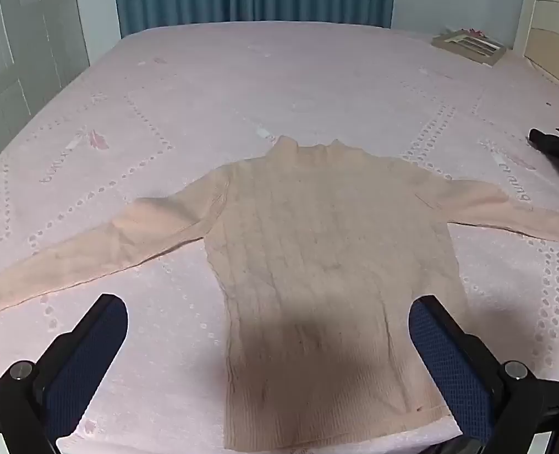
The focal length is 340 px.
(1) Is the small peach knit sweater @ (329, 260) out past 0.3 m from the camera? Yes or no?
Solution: Yes
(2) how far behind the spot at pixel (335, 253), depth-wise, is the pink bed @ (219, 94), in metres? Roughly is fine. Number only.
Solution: 0.37
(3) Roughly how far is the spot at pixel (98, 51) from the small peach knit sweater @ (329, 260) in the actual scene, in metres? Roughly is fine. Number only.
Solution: 2.59
